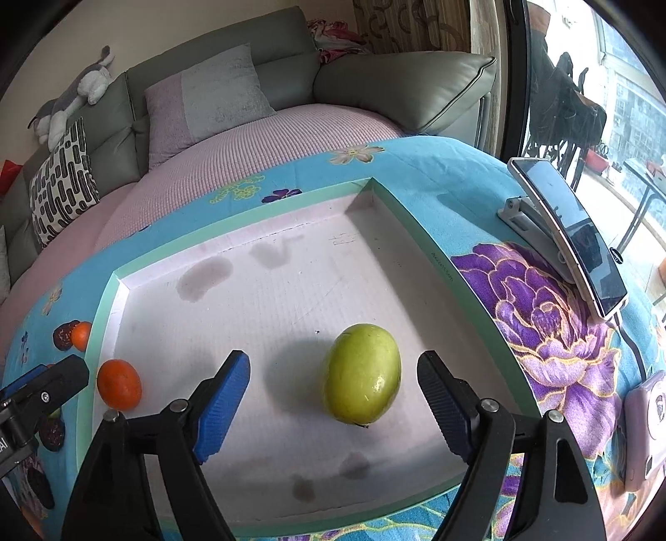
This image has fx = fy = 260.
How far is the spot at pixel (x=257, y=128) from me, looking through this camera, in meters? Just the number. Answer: 0.502
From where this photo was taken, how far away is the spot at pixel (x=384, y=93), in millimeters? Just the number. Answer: 440
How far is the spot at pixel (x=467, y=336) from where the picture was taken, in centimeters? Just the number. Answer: 13.8
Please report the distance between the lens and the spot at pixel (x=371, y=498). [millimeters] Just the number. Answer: 95
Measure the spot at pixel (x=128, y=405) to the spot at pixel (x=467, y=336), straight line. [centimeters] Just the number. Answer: 23.3
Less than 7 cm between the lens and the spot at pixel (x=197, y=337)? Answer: no
